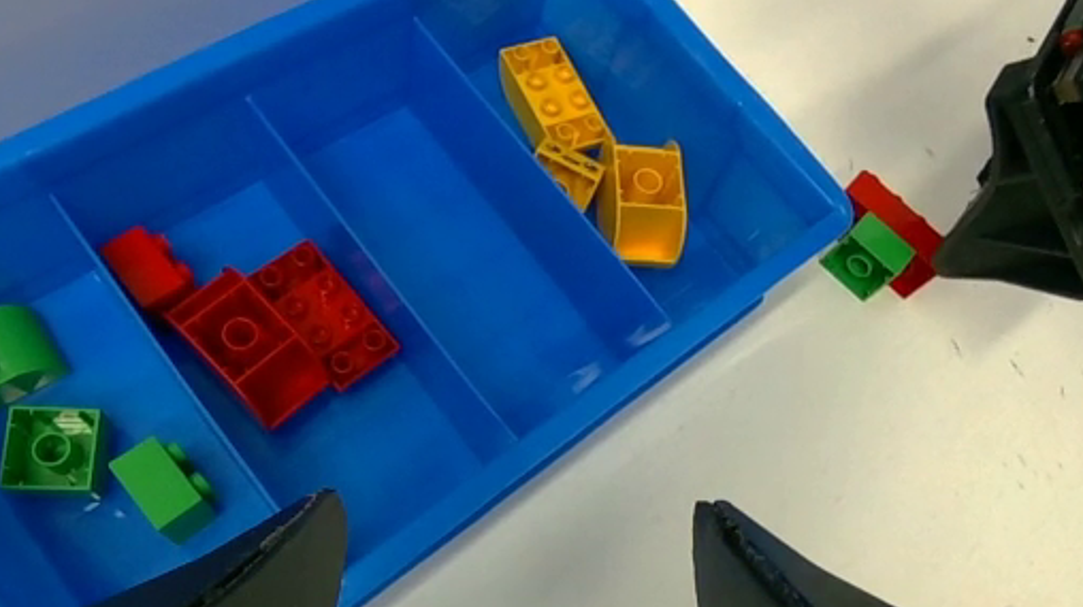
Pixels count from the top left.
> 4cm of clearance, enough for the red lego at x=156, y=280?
Yes
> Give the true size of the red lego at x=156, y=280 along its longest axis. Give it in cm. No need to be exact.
3cm
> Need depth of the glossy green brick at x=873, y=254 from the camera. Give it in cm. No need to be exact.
41cm
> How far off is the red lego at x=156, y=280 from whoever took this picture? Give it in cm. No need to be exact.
33cm
